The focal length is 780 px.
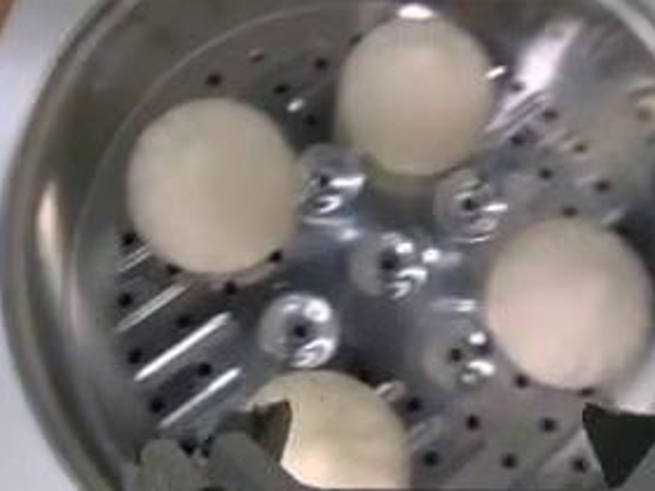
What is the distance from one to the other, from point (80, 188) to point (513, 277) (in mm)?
187

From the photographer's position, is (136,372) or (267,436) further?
(136,372)

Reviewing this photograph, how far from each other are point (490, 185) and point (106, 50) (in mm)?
182

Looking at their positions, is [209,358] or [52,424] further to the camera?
[209,358]

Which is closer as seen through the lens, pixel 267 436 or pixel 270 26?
pixel 267 436

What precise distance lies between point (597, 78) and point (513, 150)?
0.053 m

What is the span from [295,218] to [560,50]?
0.508 feet

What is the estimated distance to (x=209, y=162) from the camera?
12.52 inches

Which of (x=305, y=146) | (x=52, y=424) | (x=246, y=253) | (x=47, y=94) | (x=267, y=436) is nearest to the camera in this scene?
(x=267, y=436)

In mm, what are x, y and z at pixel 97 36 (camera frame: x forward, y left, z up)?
(309, 88, 81)

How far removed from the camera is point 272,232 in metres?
0.335

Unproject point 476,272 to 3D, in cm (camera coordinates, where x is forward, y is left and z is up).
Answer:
(36.0, -7.0, -1.3)

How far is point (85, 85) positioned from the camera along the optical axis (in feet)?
1.033

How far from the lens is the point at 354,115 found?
1.176ft

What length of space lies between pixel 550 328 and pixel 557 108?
0.412 feet

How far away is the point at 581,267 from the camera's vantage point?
31.5cm

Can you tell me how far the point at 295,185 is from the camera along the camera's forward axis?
341 mm

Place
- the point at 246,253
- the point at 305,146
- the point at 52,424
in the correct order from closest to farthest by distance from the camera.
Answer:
the point at 52,424 < the point at 246,253 < the point at 305,146

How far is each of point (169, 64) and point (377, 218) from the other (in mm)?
120

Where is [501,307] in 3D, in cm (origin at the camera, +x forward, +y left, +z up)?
(33.2, -7.6, -2.7)

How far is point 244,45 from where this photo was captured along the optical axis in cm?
38.7

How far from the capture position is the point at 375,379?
1.125 feet

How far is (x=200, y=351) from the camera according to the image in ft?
1.121
